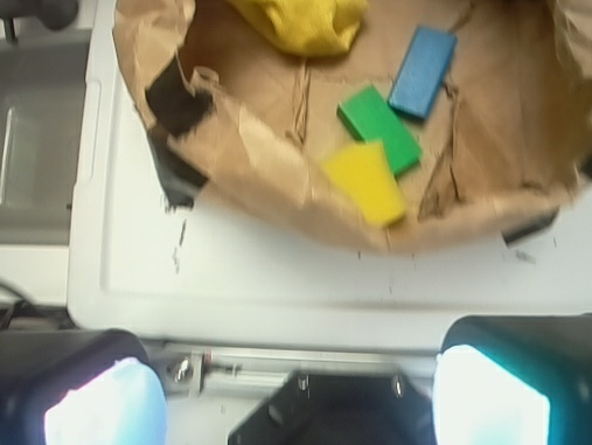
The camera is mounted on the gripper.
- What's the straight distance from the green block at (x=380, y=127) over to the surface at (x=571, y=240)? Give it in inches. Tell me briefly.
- That's roughly 6.3 inches.
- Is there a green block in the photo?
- Yes, there is.
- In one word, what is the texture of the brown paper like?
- Crumpled
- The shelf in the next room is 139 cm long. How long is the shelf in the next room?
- 139 cm
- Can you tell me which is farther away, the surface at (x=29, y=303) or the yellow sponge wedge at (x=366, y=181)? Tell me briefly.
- That would be the surface at (x=29, y=303).
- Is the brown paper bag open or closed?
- The brown paper bag is open.
